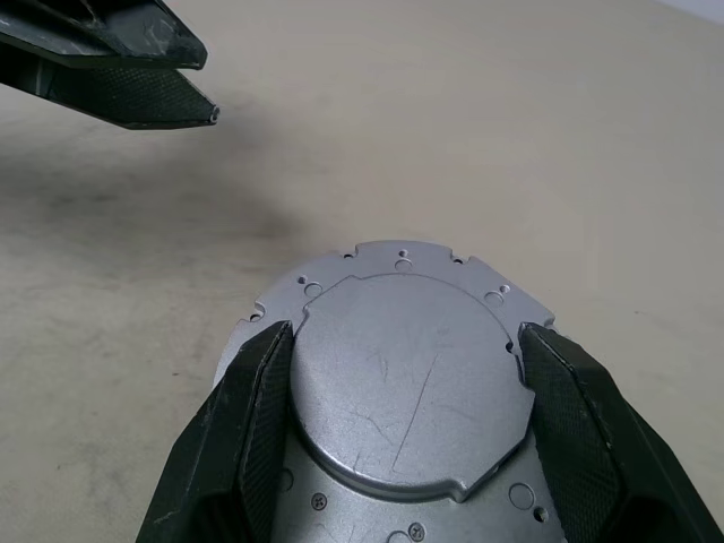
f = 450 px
I want to know how far the spot at pixel (83, 183) is from the camera. In cm, please.
Answer: Relative to the camera, the spot at pixel (83, 183) sits at a depth of 18.3 centimeters.
i need the depth for the spot at pixel (230, 291)
In cm, please.
Answer: From the viewpoint of this photo, the spot at pixel (230, 291) is 15.4 centimeters away.
what's the real distance the spot at pixel (230, 291) to the lid @ (401, 378)
In cm, please.
Answer: The distance from the spot at pixel (230, 291) to the lid @ (401, 378) is 8.0 centimeters.
Depth of the lid @ (401, 378) from the viewer (cm)?
Answer: The photo places the lid @ (401, 378) at a depth of 9.6 centimeters.
Please compute the straight-line distance between the spot at pixel (234, 476) and the spot at pixel (275, 442). In cm, please.
Answer: The direct distance between the spot at pixel (234, 476) and the spot at pixel (275, 442) works out to 2.0 centimeters.
I'm wondering how far the spot at pixel (490, 389) is from the spot at pixel (270, 436). In cm, please.
Answer: The spot at pixel (490, 389) lies at a distance from the spot at pixel (270, 436) of about 4.6 centimeters.
Does the gap between the lens and the spot at pixel (275, 442) exceed 20 centimeters? Write 1 for yes and 0 for no.
Answer: 0
